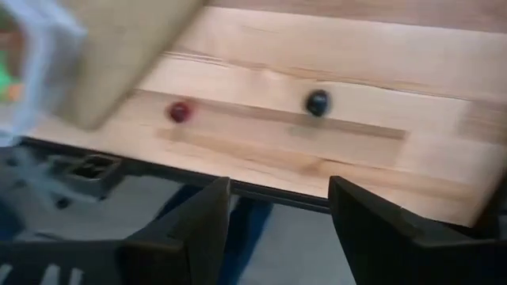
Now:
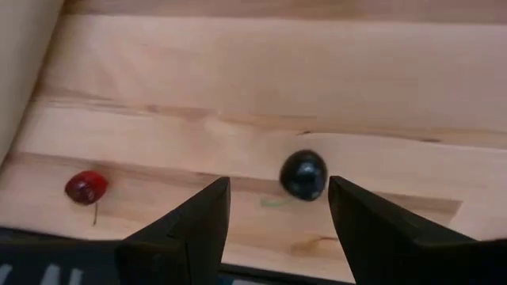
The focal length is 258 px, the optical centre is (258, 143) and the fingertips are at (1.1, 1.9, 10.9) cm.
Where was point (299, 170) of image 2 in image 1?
[315, 100]
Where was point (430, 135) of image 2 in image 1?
[389, 85]
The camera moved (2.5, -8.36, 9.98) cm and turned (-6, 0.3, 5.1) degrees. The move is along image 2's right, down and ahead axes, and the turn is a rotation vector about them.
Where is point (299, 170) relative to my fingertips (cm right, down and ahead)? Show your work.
Same point in image 1: (315, 100)
Lens distortion: small
With the camera's turn undone = (315, 100) rotated by (6, -0.3, -5.1) degrees = (310, 67)
Parallax in y = 67 - 170 = -103 px
Pixels from centre = 67 - 143 = -76 px
Depth = (focal length * move down - pixels from centre * move ahead) / parallax = (258 * (-8.36) - (-76) * 9.98) / (-103) = (-2156.88 - (-758.48)) / (-103) = -1398.4 / (-103) = 13.6 cm
Right of the camera = (x - centre x) * depth / focal length = (299 - 258) * 13.6 / 258 = 2.2 cm
Down from the camera = (y - centre y) * depth / focal length = (170 - 143) * 13.6 / 258 = 1.4 cm
From the fingertips = (right, down, depth) - fingertips = (2.2, 1.4, 13.6) - (1.1, 1.9, 10.9) = (1.1, -0.5, 2.7) cm
If I closed now, would that point be between the fingertips? no
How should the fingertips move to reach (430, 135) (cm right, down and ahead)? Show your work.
Same point in image 1: (389, 85)
Lens distortion: small
With the camera's turn undone = (389, 85) rotated by (6, -0.3, -5.1) degrees = (384, 44)
Parallax in y = 44 - 135 = -91 px
Pixels from centre = 44 - 143 = -99 px
Depth = (focal length * move down - pixels from centre * move ahead) / parallax = (258 * (-8.36) - (-99) * 9.98) / (-91) = (-2156.88 - (-988.02)) / (-91) = -1168.86 / (-91) = 12.8 cm
Right of the camera = (x - centre x) * depth / focal length = (430 - 258) * 12.8 / 258 = 8.5 cm
Down from the camera = (y - centre y) * depth / focal length = (135 - 143) * 12.8 / 258 = -0.4 cm
From the fingertips = (right, down, depth) - fingertips = (8.5, -0.4, 12.8) - (1.1, 1.9, 10.9) = (7.4, -2.3, 1.9) cm
If I closed now, would that point be between the fingertips? no
